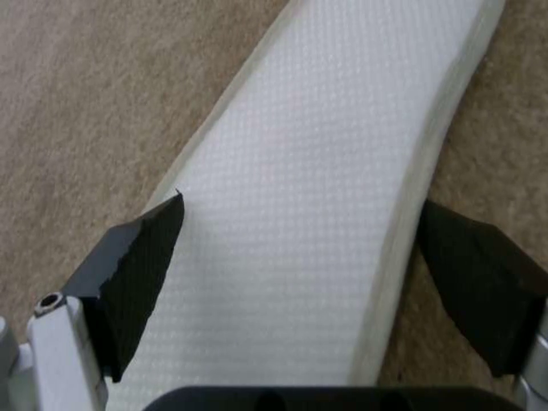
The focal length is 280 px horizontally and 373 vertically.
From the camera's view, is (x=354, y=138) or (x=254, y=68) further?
(x=254, y=68)

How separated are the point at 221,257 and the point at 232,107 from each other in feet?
0.229

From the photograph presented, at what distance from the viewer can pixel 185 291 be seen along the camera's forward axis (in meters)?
0.137

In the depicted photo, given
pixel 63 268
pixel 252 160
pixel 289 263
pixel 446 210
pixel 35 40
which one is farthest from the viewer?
pixel 35 40

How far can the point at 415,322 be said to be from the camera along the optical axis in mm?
107

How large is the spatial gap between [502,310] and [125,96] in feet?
0.817

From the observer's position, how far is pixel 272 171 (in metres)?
0.145

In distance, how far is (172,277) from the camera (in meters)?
0.142

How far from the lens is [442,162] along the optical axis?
118 mm

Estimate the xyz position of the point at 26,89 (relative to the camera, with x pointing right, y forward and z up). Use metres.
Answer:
(-0.256, 0.281, 0.089)

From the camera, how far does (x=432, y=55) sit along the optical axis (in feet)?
0.426

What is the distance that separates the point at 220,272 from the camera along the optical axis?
13.5 cm

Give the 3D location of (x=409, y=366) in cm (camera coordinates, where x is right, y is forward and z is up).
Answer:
(5.2, 10.3, -4.6)

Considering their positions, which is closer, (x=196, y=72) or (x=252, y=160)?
(x=252, y=160)

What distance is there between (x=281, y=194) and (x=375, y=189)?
46 mm

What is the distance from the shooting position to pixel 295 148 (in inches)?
5.67

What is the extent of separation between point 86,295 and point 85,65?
25.1cm

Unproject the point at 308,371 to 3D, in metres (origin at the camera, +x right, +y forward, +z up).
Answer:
(0.014, 0.106, -0.049)

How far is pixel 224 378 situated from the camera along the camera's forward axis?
4.55 inches

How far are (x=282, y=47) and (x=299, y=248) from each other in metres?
0.092

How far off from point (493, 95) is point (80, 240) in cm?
24.8

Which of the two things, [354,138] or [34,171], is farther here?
[34,171]

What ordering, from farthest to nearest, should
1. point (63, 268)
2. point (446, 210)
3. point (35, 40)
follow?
point (35, 40) > point (63, 268) > point (446, 210)
